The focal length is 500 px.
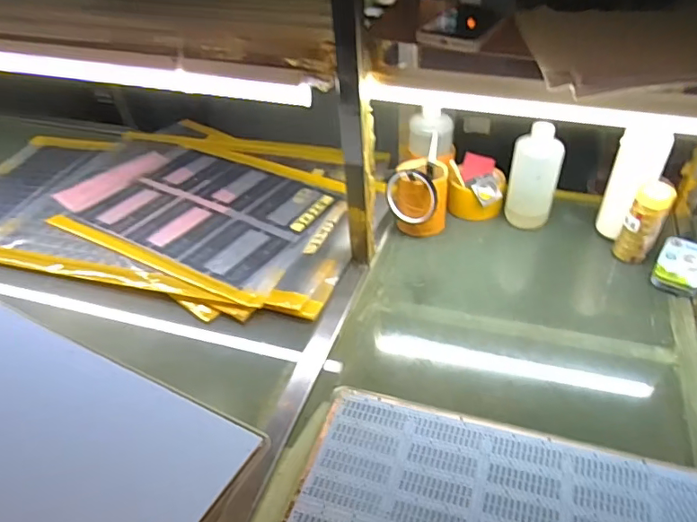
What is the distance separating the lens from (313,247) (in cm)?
80.9

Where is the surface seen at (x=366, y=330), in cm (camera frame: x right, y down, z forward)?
(2.6, 9.7, 68.7)

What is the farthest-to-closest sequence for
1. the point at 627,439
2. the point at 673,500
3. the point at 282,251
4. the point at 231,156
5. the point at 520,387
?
the point at 231,156 > the point at 282,251 > the point at 520,387 > the point at 627,439 > the point at 673,500

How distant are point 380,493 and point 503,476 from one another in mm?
134

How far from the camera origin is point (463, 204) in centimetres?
84.5

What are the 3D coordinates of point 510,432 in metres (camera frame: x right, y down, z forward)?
(0.187, 0.198, 0.551)

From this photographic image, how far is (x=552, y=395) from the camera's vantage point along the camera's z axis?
0.602m

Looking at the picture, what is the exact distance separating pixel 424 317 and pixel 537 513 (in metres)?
0.302

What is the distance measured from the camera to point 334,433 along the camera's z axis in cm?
56.5

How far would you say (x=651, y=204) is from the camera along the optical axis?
0.690 m

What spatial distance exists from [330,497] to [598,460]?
297 mm

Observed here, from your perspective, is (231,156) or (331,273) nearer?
(331,273)

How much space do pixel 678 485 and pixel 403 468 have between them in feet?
0.958

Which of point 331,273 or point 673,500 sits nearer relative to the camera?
point 673,500

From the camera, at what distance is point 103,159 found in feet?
3.491

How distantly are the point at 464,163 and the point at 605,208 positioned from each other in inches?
9.61

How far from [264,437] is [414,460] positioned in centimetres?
17.2

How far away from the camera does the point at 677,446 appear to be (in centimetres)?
52.6

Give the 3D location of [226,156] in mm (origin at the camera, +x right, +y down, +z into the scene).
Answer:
(-241, -207, 1048)

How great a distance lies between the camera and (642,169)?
0.721 metres

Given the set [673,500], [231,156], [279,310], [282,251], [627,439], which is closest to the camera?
[673,500]

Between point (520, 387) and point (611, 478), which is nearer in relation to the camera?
point (611, 478)

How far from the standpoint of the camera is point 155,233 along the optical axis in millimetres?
859
